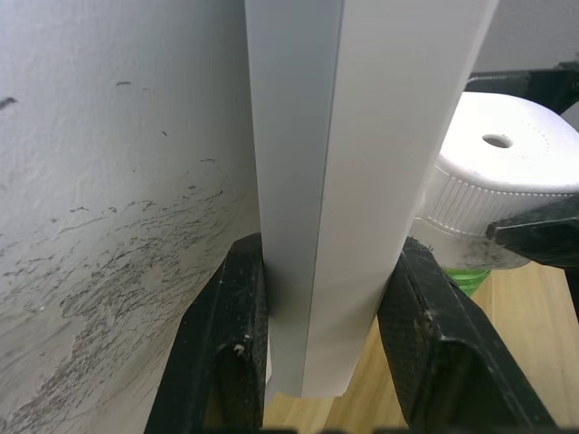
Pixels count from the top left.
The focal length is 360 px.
Please report the distance between the lens and the spot at (538, 228).
=> 92 millimetres
What depth would a depth sensor at the camera report for the heater located at (507, 172)?
=> 95 millimetres
Tell me how far into the scene the spot at (374, 18) sits, measured from the camera.
=> 47 millimetres
What's the 3D distance the spot at (270, 162) to the heater located at (507, 172)?
=> 71 millimetres
